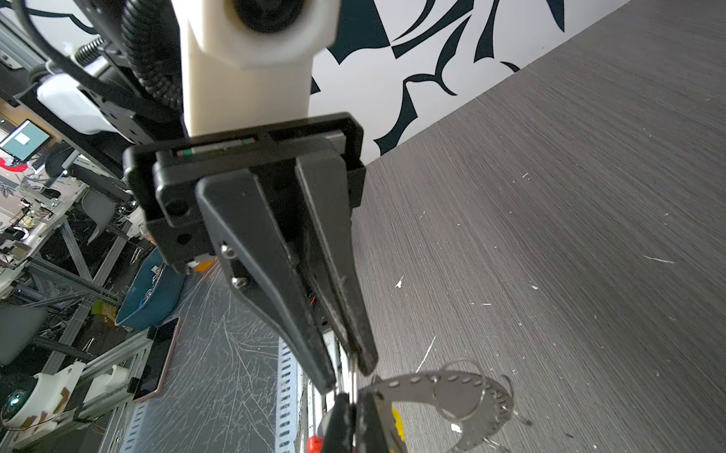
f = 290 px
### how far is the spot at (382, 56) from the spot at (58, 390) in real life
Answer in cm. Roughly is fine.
about 104 centimetres

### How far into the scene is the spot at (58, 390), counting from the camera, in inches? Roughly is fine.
about 26 inches

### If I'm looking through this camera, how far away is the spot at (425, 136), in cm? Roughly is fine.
about 64 centimetres

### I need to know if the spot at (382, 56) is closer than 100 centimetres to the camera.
yes

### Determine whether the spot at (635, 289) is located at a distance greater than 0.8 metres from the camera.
no

